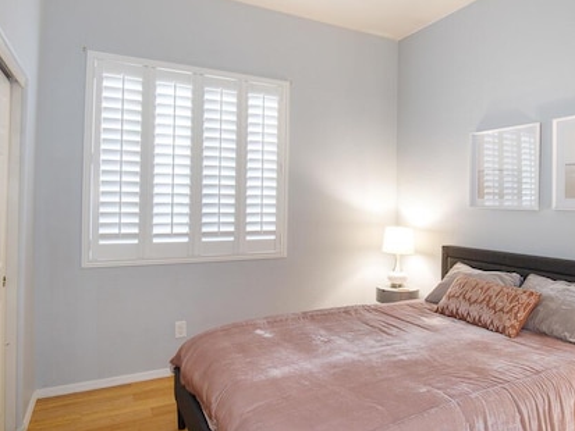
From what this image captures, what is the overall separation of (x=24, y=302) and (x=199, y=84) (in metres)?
2.02

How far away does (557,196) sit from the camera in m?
2.81

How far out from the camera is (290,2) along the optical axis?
3757 millimetres

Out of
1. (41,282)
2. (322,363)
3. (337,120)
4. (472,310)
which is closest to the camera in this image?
(322,363)

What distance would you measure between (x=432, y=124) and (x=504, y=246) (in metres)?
1.42

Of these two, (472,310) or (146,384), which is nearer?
(472,310)

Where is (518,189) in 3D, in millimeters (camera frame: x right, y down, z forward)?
(1784, -198, 3109)

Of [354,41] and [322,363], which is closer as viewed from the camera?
[322,363]

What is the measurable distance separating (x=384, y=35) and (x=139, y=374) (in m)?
3.93

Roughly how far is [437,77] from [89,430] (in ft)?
12.8

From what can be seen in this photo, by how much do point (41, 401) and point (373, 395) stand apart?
269cm

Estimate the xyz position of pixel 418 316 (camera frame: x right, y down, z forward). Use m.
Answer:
(0.90, 0.69, 2.88)

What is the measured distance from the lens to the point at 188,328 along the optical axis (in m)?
3.79

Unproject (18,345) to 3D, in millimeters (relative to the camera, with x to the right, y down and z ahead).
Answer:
(-1588, 773, 2868)

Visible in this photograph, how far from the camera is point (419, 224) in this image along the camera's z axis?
4.19 m

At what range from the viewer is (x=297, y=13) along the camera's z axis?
3.98 meters

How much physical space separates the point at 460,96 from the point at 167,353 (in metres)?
3.34

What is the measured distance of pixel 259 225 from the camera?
156 inches

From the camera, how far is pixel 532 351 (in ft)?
7.03

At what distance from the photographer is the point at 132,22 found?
354cm

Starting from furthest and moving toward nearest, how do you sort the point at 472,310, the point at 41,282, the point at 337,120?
the point at 337,120 > the point at 41,282 > the point at 472,310

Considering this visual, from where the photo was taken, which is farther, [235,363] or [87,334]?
[87,334]

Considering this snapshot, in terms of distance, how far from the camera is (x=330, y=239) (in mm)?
4259
